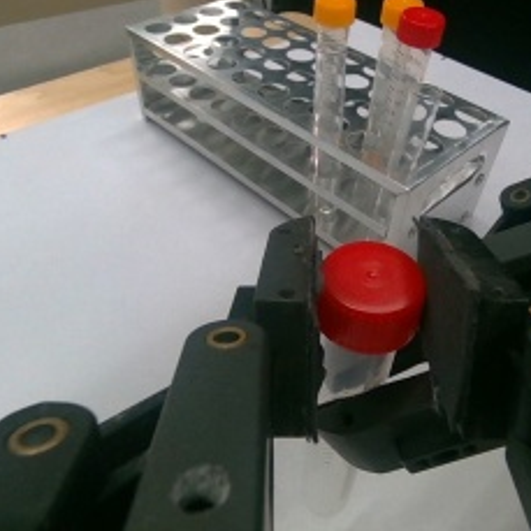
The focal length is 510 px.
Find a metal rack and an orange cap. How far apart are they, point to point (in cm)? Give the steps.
Metal rack: at (223, 56), depth ≈ 32.3 cm
Orange cap: at (335, 15), depth ≈ 25.1 cm
Difference across the image ≈ 6.9 cm
Depth difference = 32.3 - 25.1 = 7.2 cm
Total distance = √(difference across the image² + depth difference²) = √(6.9² + 7.2²) = 10.0 cm
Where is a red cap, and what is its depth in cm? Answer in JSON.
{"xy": [372, 297], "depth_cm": 9.4}
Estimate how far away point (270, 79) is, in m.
0.303
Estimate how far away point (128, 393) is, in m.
0.232
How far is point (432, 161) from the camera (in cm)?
25.4
